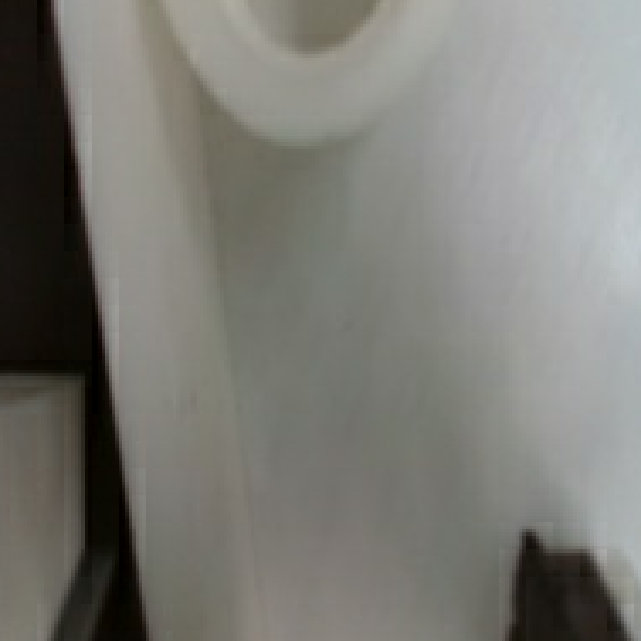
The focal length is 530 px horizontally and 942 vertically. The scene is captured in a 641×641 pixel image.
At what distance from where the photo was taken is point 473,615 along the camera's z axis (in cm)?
10.5

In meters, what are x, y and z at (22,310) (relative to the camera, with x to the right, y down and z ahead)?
(-0.061, -0.001, 0.110)

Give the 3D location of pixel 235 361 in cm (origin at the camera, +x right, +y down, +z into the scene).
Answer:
(-1.5, 0.4, 9.5)

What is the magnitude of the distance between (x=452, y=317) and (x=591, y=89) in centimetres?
3.5

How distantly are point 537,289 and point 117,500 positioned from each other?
0.09 m

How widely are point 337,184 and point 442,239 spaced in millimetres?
21

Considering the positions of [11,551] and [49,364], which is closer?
[11,551]

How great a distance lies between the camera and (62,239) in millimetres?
109

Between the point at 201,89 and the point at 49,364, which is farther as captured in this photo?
the point at 49,364

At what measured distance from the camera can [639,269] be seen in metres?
0.10

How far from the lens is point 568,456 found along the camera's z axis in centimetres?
10.4

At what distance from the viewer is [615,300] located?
0.337 ft

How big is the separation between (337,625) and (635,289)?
0.222 ft

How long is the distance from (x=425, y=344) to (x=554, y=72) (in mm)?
38

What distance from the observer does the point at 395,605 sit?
106 mm

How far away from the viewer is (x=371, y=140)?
0.343ft

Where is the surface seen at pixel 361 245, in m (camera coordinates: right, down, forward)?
(0.008, -0.008, 0.105)

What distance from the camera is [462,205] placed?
4.09 inches

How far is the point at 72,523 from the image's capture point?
10.4 centimetres

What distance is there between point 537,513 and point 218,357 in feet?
0.21
